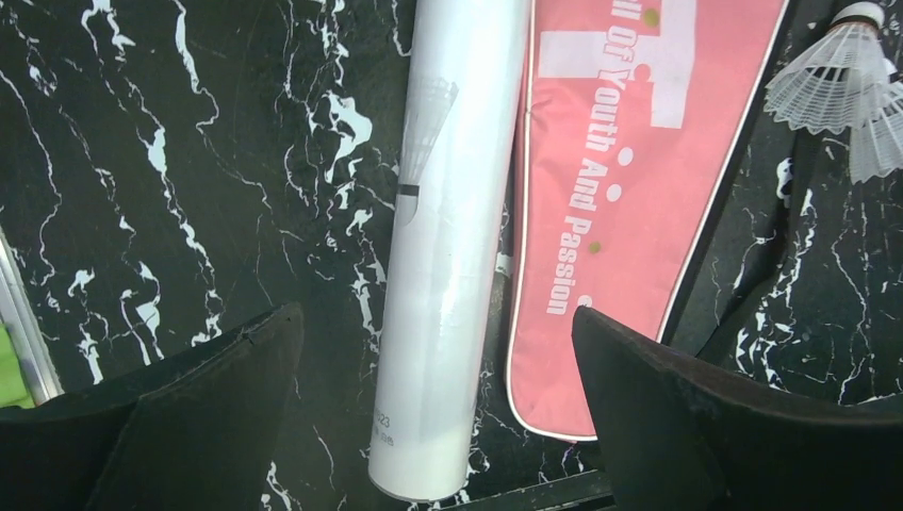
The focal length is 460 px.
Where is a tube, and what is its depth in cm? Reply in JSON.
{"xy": [469, 48], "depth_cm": 25.0}
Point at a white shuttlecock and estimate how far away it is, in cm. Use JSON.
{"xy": [825, 91], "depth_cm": 31.3}
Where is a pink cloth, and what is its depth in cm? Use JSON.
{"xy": [644, 68], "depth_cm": 29.3}
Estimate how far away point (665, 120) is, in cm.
30.1
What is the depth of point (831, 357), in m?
0.353
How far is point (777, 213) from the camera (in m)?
0.333
